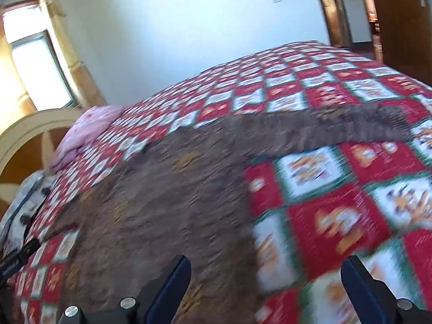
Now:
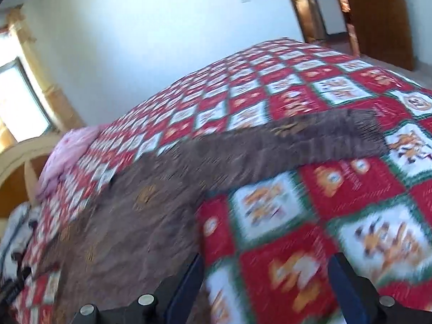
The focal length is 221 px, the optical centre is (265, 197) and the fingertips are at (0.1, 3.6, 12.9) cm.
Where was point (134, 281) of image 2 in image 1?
[172, 231]
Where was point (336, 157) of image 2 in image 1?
[369, 139]
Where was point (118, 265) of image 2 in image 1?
[152, 218]
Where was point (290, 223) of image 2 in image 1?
[333, 183]
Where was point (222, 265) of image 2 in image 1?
[270, 215]
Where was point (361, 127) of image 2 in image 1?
[392, 117]
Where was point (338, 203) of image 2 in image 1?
[373, 172]
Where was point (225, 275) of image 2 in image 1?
[273, 224]
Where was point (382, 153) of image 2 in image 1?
[407, 140]
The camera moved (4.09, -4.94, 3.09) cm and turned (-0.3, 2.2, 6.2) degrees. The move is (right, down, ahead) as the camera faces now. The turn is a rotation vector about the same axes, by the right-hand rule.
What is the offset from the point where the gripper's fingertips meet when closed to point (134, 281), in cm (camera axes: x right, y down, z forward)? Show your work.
In image 1: (172, 231)
Lens distortion: too large to triangulate
Depth ≈ 23.0 cm
Right of the camera ≈ -16.8 cm
Down from the camera ≈ 10.7 cm
Offset = (right, down, depth) − fingertips = (-16.8, 10.7, 23.0) − (0.1, 3.6, 12.9) = (-16.9, 7.1, 10.1) cm
Would the fingertips close on that exact spot? no
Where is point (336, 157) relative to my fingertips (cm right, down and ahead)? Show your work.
In image 1: (369, 139)
Lens distortion: too large to triangulate
Depth ≈ 24.5 cm
Right of the camera ≈ 8.3 cm
Down from the camera ≈ -4.6 cm
Offset = (right, down, depth) − fingertips = (8.3, -4.6, 24.5) − (0.1, 3.6, 12.9) = (8.2, -8.2, 11.6) cm
Would the fingertips close on that exact spot? no
